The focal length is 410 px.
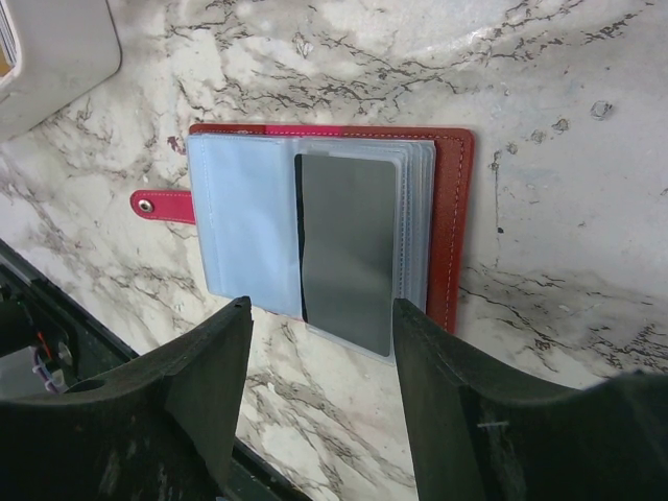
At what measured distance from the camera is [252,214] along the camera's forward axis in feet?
0.697

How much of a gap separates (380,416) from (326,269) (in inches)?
3.54

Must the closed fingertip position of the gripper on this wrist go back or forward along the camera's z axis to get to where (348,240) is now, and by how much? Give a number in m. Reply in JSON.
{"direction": "forward", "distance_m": 0.029}

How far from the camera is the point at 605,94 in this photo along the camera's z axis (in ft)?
0.407

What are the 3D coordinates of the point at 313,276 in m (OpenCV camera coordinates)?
(-0.011, 0.011, 0.196)

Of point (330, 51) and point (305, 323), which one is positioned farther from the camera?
point (305, 323)

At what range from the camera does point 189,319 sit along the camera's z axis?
0.303m

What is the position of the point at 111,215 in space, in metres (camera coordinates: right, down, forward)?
(-0.181, -0.030, 0.326)

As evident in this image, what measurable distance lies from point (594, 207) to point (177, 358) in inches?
5.28

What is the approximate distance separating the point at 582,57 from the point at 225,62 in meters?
0.161

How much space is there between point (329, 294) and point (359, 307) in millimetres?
17

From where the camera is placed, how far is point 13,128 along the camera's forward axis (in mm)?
345

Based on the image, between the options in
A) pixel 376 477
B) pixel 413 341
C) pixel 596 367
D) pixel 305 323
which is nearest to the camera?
pixel 413 341

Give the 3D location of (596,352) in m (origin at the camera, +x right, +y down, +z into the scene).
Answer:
(0.094, 0.036, 0.147)

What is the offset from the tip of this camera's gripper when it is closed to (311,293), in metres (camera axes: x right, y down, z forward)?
(-0.007, 0.000, 0.052)

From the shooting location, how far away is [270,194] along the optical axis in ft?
0.662

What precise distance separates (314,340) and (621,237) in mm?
155

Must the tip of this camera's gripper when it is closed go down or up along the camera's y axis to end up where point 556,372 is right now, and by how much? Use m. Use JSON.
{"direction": "down", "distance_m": 0.027}

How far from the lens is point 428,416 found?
91 mm

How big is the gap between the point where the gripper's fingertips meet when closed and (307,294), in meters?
0.054

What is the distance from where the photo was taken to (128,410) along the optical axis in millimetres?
62

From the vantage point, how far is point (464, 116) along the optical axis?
15.0 centimetres

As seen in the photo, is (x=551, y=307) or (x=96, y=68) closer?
(x=551, y=307)

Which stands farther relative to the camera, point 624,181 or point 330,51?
point 330,51

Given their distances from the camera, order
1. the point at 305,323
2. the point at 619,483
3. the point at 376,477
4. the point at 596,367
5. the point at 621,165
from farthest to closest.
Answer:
the point at 376,477
the point at 305,323
the point at 596,367
the point at 621,165
the point at 619,483

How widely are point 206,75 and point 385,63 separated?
0.109 meters

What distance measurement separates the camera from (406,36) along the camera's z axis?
153 mm
